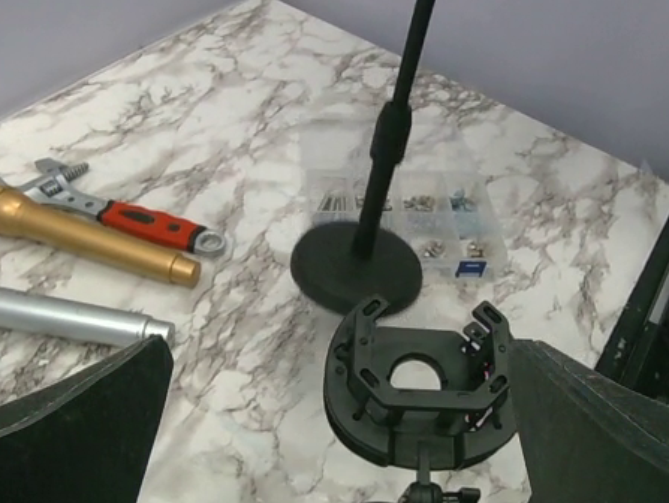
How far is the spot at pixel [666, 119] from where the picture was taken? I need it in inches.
Approximately 29.3 inches
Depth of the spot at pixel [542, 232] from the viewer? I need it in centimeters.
Approximately 66.2 centimeters
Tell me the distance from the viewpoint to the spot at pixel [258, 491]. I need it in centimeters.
Approximately 44.9 centimeters
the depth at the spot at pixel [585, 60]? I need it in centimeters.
Approximately 76.5 centimeters
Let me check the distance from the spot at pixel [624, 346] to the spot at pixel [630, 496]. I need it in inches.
Approximately 21.6 inches
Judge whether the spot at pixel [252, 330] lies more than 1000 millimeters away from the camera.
Nope
